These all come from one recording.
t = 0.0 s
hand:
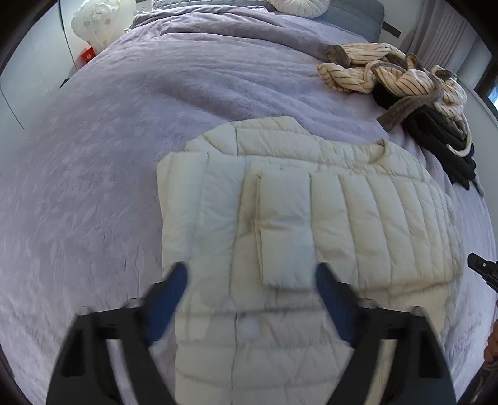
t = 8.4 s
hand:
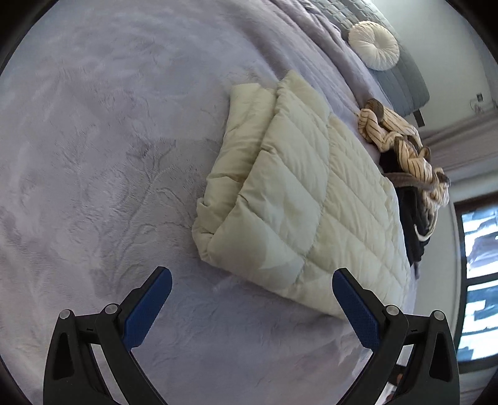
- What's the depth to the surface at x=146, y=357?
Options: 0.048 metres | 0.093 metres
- 0.093 metres
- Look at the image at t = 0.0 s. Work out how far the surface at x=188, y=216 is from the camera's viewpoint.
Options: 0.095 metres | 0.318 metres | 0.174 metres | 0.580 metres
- 0.174 metres
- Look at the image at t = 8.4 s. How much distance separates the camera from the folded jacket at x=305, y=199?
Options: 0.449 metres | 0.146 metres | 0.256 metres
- 0.146 metres
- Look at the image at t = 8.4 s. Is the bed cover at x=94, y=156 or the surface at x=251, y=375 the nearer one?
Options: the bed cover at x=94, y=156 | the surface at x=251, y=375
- the bed cover at x=94, y=156
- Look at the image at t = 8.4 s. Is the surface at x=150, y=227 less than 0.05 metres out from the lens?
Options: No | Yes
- No
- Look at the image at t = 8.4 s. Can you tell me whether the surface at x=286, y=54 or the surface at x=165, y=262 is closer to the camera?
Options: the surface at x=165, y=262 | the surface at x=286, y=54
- the surface at x=165, y=262
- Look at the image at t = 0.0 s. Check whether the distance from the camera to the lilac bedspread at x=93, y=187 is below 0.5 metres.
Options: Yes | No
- Yes
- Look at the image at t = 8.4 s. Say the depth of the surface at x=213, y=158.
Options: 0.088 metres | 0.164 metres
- 0.164 metres
